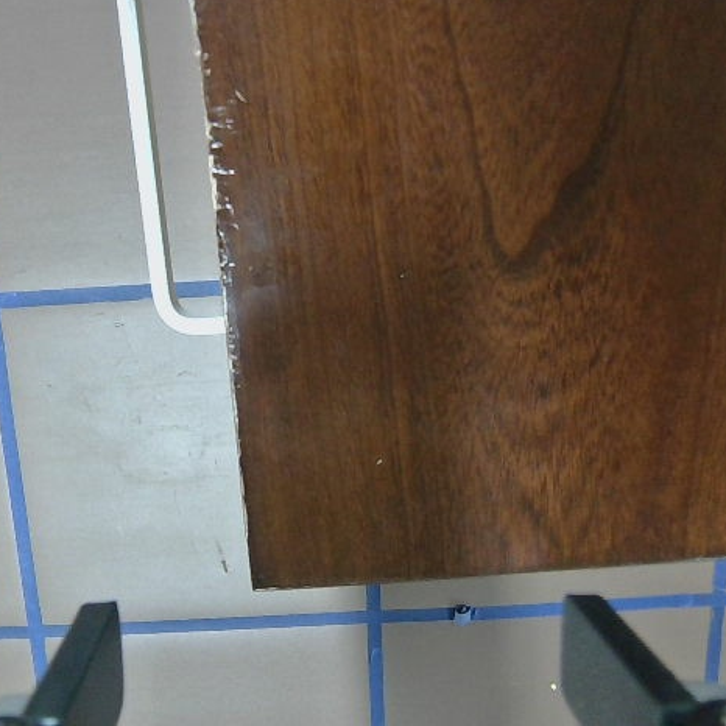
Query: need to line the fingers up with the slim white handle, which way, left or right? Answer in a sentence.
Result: For the slim white handle, it's left.
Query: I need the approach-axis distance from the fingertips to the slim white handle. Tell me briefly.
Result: Roughly 14.7 cm ahead of the tips.
